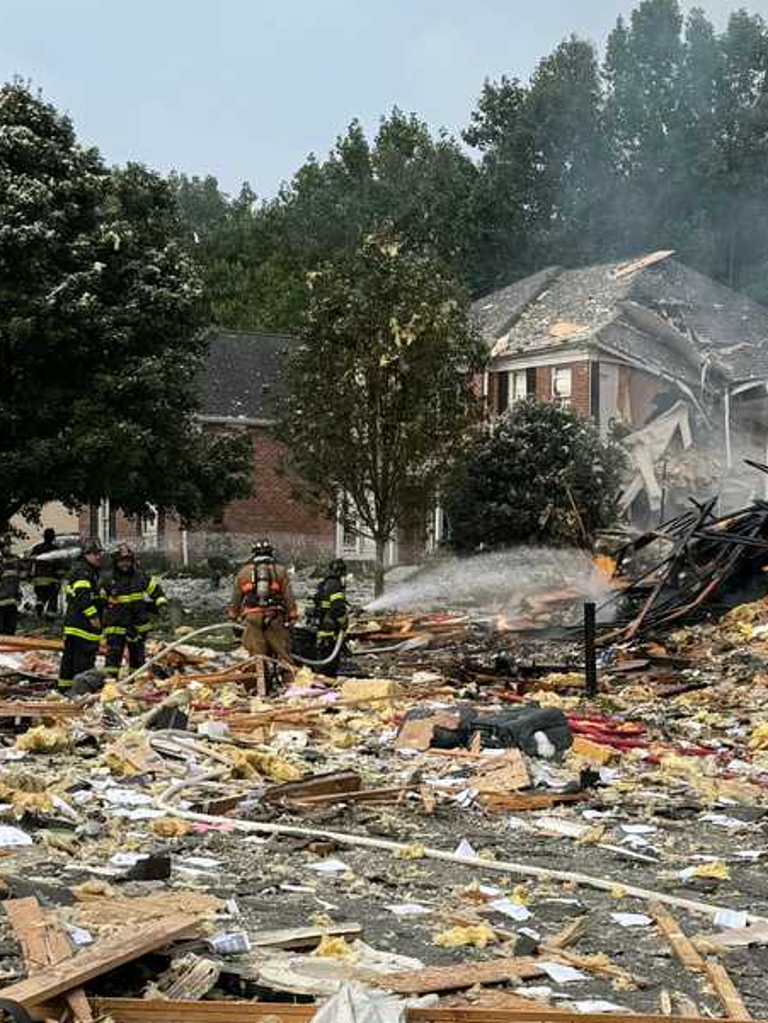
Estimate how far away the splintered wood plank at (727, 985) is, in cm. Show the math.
Edges: (708, 956), (741, 1020)
Actual size ≈ 29.0 cm
Apparent size = √((741 - 708)² + (1020 - 956)²) = 72 px
Focal length ≈ 1560 px
Depth = focal length · actual size / apparent size = 1560 · 29.0 / 72 = 628.3 cm
